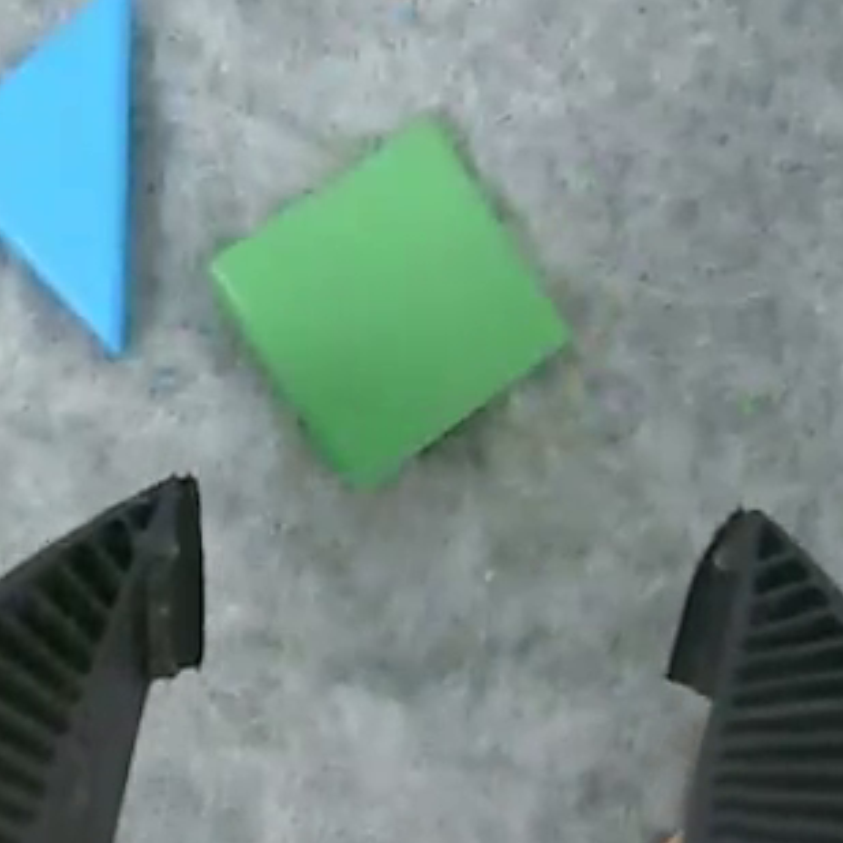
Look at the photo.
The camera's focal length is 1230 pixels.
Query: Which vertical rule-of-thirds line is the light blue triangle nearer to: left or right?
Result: Left.
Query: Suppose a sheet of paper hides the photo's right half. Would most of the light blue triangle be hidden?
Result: No.
